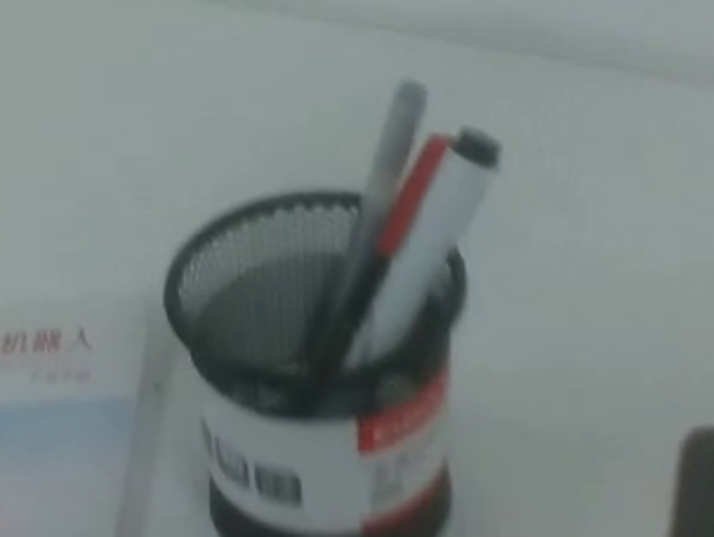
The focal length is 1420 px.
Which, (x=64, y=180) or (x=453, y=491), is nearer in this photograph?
(x=453, y=491)

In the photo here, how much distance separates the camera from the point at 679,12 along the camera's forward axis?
70.1 cm

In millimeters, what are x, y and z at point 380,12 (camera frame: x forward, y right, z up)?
(765, 12, 137)

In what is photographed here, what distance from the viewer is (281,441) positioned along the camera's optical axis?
425 millimetres

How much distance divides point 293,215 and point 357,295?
1.92 inches

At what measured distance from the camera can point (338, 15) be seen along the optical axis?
0.773 metres

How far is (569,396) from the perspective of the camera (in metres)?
0.537

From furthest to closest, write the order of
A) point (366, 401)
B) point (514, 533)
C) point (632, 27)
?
point (632, 27) → point (514, 533) → point (366, 401)

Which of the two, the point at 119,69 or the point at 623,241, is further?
the point at 119,69

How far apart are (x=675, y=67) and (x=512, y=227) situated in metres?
0.155

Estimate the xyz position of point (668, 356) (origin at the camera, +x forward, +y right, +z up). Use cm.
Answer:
(55.3, 11.6, -3.3)

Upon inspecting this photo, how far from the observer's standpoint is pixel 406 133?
1.492 ft

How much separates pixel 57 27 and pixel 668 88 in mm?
324

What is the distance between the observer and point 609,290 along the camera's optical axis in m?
0.585

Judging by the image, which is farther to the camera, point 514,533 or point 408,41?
point 408,41

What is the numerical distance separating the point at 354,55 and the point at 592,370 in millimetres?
256

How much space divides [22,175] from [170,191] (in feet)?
0.246

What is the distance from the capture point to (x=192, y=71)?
2.400 ft

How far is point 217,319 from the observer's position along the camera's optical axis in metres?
0.439

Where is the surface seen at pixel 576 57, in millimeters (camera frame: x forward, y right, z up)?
(732, 109, 106)

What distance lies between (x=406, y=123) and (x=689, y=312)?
17.2 cm

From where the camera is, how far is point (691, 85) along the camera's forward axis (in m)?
0.702

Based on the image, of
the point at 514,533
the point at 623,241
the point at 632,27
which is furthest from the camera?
the point at 632,27
